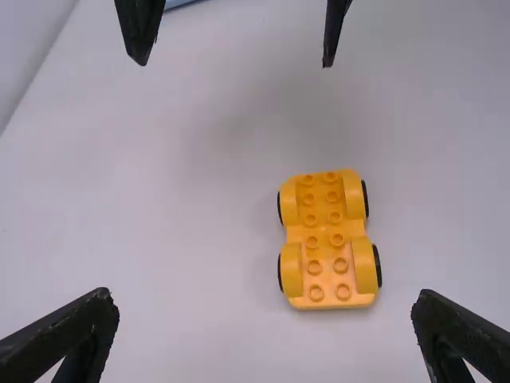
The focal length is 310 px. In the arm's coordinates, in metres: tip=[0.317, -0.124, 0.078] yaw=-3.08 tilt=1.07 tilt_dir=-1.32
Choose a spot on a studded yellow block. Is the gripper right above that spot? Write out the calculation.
Studded yellow block: at (328, 262)
Where the gripper would land: (328, 351)
Offset right in the image ≈ 0.009 m
Offset up in the image ≈ 0.048 m
Image right, in the arm's axes = (cos(yaw), sin(yaw)) = (cos(-3.08), sin(-3.08)) = (-0.998, -0.062)
Image up, in the arm's axes = (-sin(yaw), cos(yaw)) = (0.062, -0.998)
Move = offset right × image right + offset up × image up = 0.009 × (-0.998, -0.062) + 0.048 × (0.062, -0.998) = (-0.006, -0.048) m
Target = tip + move = (0.317, -0.124) + (-0.006, -0.048) = (0.311, -0.172) m
Distance to move = √((-0.006)² + (-0.048)²) = 0.048 m
Lined up (within 0.02 m)? 0.048 ≥ 0.02, so no
